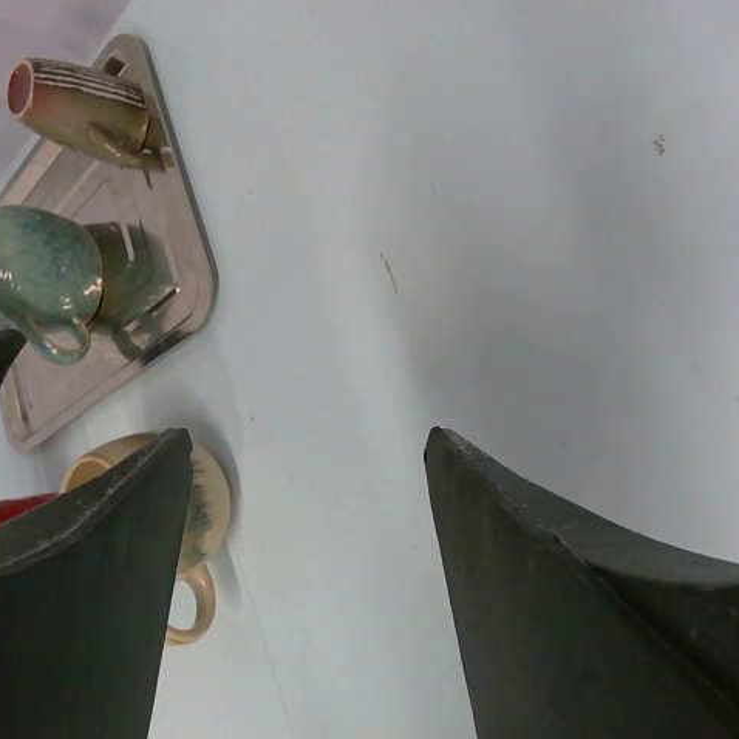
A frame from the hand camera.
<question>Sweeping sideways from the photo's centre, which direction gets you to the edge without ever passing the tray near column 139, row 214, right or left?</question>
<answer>right</answer>
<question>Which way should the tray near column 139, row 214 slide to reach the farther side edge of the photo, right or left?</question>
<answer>right</answer>
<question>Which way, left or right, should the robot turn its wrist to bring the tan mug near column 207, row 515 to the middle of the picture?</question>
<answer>left</answer>
